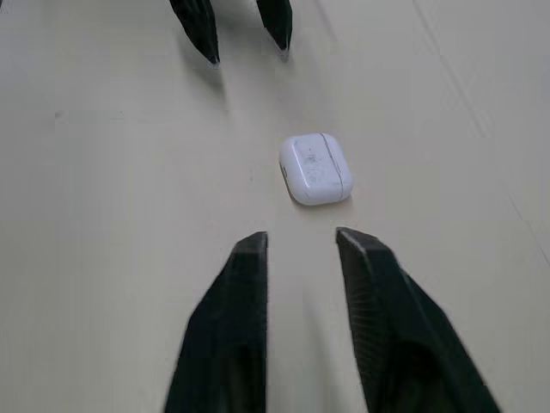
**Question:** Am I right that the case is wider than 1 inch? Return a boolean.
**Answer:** true

